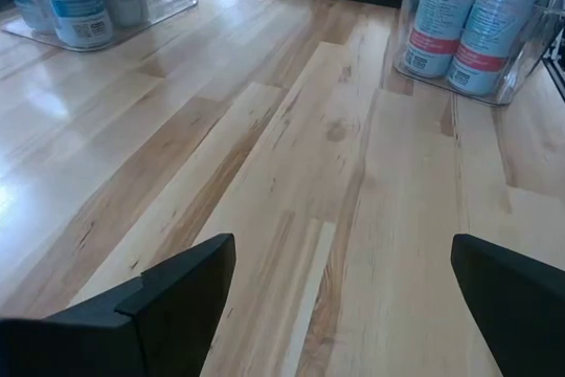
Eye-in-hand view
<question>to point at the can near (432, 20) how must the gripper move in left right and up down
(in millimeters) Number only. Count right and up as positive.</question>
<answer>(+116, +106)</answer>
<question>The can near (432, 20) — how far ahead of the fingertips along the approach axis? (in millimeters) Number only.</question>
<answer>316</answer>
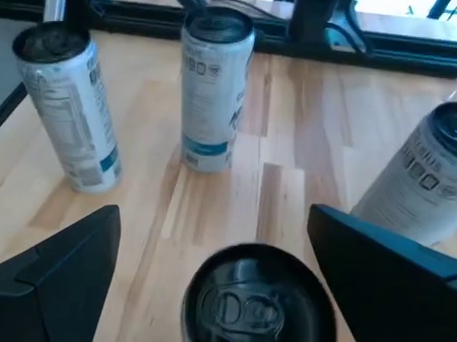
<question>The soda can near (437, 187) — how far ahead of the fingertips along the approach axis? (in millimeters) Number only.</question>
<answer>68</answer>
